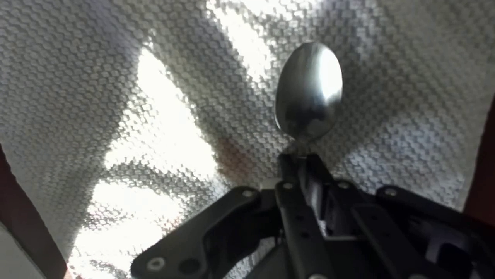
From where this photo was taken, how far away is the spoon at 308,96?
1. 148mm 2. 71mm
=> 1
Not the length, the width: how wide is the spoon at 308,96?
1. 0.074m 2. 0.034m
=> 2
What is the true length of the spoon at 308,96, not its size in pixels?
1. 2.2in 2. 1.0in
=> 1
